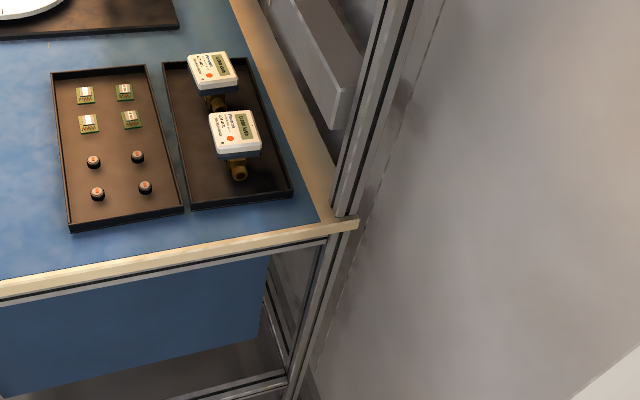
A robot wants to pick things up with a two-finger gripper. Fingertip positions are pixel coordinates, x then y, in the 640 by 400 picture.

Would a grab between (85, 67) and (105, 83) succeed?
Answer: Yes

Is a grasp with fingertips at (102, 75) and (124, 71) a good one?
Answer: No

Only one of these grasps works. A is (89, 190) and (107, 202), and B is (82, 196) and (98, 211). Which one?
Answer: A

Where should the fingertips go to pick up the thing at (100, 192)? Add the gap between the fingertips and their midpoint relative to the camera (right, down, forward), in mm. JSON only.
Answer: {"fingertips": [[83, 199], [112, 194]], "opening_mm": 43, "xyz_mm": [-349, -5, 907]}

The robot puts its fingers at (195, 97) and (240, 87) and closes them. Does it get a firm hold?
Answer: Yes

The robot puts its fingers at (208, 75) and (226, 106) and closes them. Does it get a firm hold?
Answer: No

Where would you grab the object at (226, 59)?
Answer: [[193, 95], [239, 86]]

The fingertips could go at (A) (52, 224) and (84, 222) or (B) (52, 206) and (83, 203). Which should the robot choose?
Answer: B

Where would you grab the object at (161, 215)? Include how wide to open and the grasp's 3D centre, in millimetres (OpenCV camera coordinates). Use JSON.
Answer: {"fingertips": [[56, 191], [77, 186]], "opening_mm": 32, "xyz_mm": [-400, -17, 910]}

